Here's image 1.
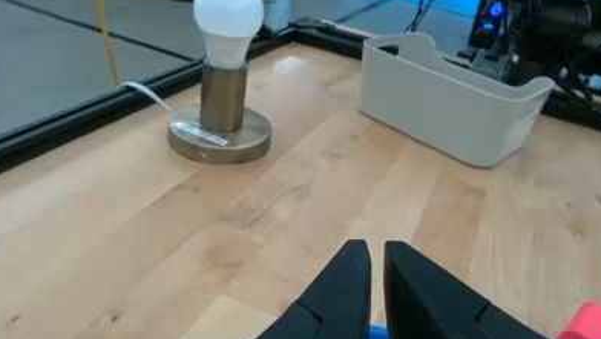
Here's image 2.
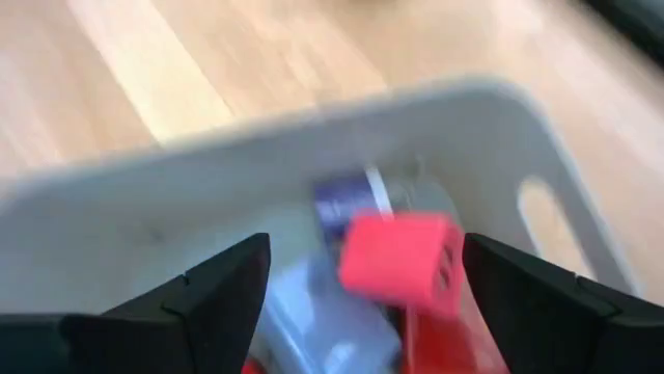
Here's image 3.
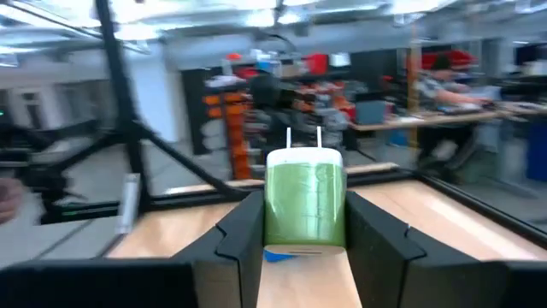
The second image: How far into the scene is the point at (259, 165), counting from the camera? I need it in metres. Roughly 0.134 m.
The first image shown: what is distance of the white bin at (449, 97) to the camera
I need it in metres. Roughly 0.504 m.
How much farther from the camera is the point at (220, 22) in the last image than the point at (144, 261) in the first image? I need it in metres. 3.845 m.
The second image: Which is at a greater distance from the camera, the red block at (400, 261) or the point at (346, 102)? The point at (346, 102).
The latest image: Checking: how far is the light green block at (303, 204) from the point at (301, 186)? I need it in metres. Roughly 0.006 m.
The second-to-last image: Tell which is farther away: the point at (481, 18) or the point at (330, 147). The point at (481, 18).
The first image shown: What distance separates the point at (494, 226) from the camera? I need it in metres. Roughly 0.426 m.
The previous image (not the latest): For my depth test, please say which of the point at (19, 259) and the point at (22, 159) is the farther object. The point at (22, 159).
